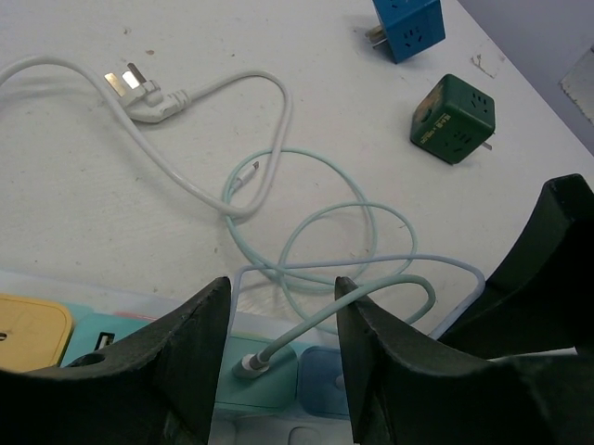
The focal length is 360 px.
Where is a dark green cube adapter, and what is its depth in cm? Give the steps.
Location: (455, 118)
Endpoints: (434, 154), (474, 88)
Apparent size = sqrt((474 - 434)**2 + (154 - 88)**2) = 77 px
Physical size ~ 7.2 cm
Depth = focal length * physical size / apparent size = 360 * 7.2 / 77 = 33.7 cm
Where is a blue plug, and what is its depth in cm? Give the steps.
Location: (411, 27)
Endpoints: (368, 31), (444, 31)
Apparent size = 444 - 368 = 76 px
Physical size ~ 8.4 cm
Depth = focal length * physical size / apparent size = 360 * 8.4 / 76 = 39.8 cm
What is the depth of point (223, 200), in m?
0.252
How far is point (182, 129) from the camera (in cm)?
27.0
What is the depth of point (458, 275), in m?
0.304
